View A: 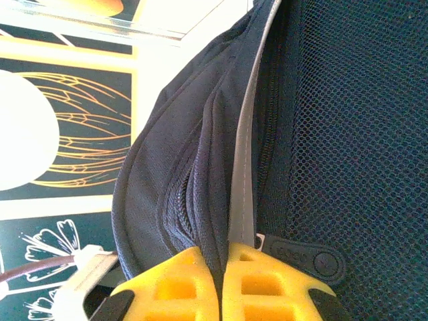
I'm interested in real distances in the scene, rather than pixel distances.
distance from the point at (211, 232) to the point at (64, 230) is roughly 67.8 centimetres
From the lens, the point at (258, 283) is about 7.0 centimetres away.
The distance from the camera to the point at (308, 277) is 6.7 centimetres.
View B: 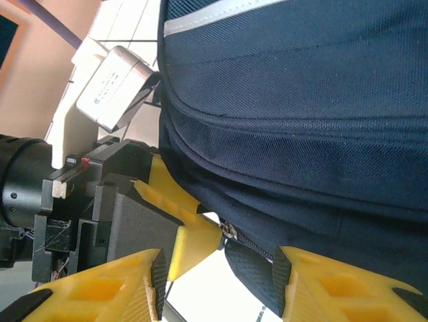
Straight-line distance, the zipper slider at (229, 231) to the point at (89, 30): 63.8 centimetres.
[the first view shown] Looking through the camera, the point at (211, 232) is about 8.4 centimetres away.
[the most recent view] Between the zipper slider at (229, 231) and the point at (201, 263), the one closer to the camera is the zipper slider at (229, 231).
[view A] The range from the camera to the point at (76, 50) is 59.7 centimetres.
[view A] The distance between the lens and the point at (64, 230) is 63.8 centimetres.
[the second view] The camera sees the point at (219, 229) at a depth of 16.0 centimetres.
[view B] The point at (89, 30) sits 60.4 centimetres from the camera.
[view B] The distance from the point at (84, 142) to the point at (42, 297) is 12.2 centimetres.
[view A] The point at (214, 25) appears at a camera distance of 46.7 centimetres.
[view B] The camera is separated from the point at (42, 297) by 6.1 centimetres.
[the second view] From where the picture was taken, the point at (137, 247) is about 13.4 centimetres away.
